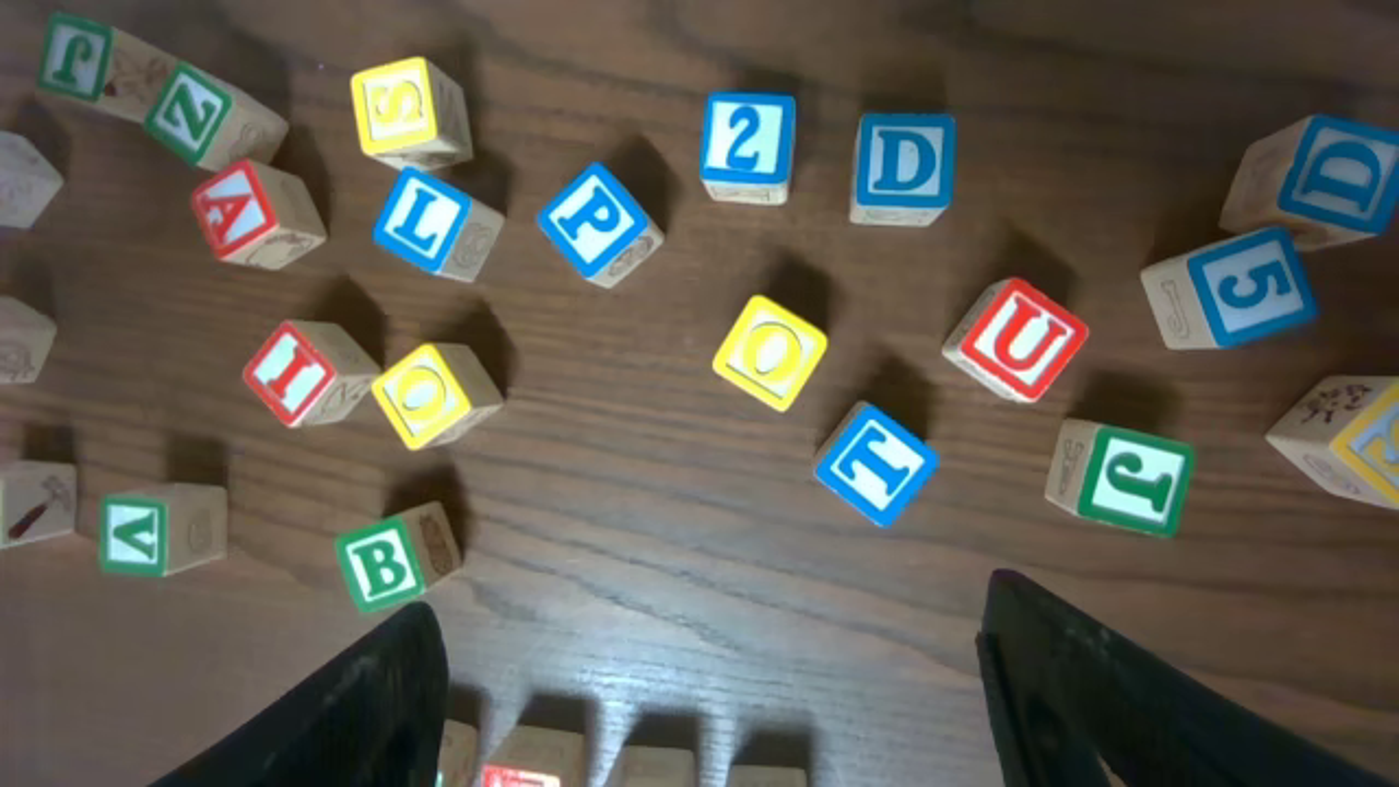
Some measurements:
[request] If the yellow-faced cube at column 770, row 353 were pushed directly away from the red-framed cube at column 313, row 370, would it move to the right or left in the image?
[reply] right
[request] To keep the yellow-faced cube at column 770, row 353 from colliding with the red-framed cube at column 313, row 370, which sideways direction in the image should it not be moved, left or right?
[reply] left
